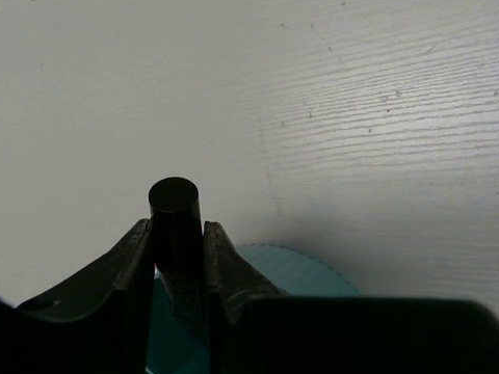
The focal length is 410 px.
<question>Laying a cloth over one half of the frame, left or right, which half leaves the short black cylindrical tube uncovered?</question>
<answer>Right</answer>
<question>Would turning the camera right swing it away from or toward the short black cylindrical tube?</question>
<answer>Away from</answer>
